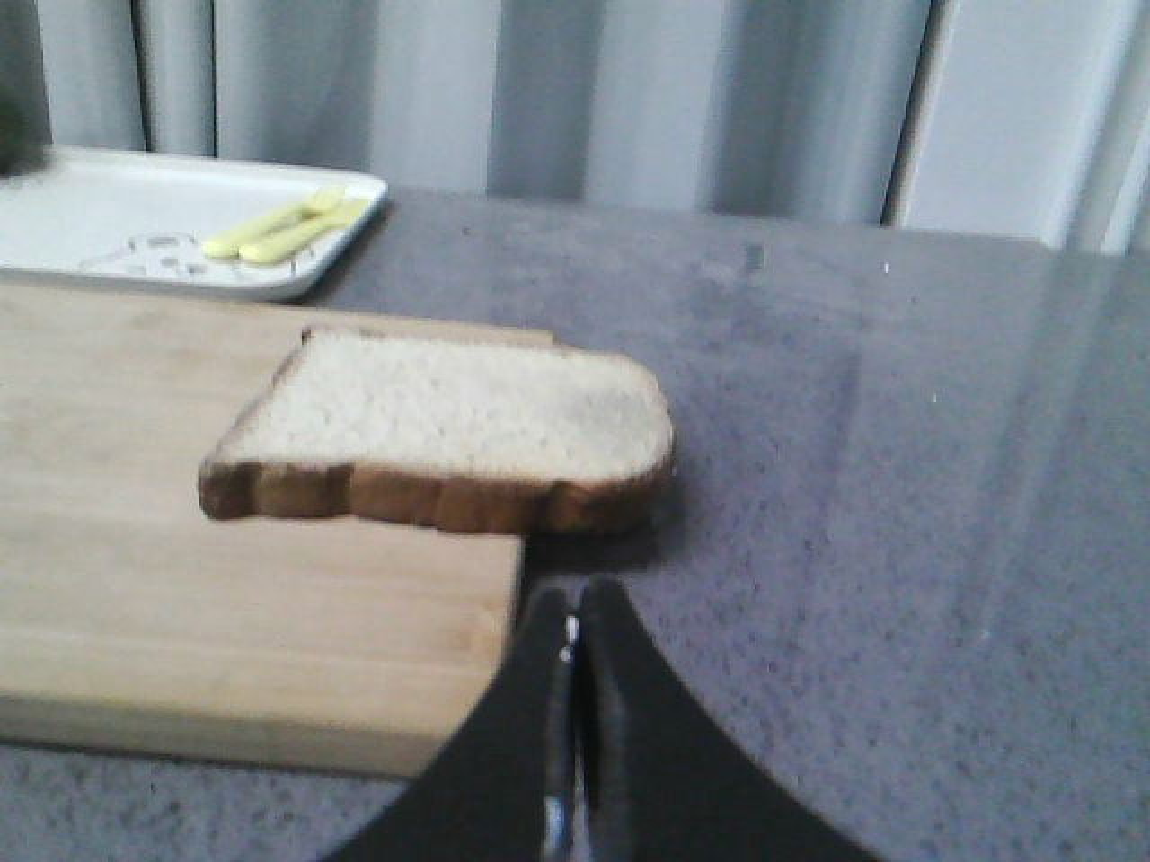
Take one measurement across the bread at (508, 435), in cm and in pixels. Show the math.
Physical span ≈ 13.5 cm
Edge pixels: (238, 421), (673, 445)
Apparent span = √((673 − 238)² + (445 − 421)²) = 436 px
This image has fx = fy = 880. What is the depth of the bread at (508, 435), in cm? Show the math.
Depth = focal length × physical span / apparent span = 880 × 13.5 / 436 = 27.2 cm
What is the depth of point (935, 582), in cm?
28.2
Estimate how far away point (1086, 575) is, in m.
0.293
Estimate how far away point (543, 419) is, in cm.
29.1
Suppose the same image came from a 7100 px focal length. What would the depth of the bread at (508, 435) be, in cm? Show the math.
Depth = focal length × physical span / apparent span = 7100 × 13.5 / 436 = 219.8 cm
